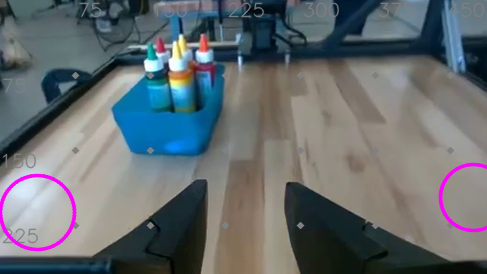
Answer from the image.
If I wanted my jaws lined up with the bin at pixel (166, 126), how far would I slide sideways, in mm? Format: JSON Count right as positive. {"right_mm": -84}
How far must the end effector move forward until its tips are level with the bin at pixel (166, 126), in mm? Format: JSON {"value_mm": 282}
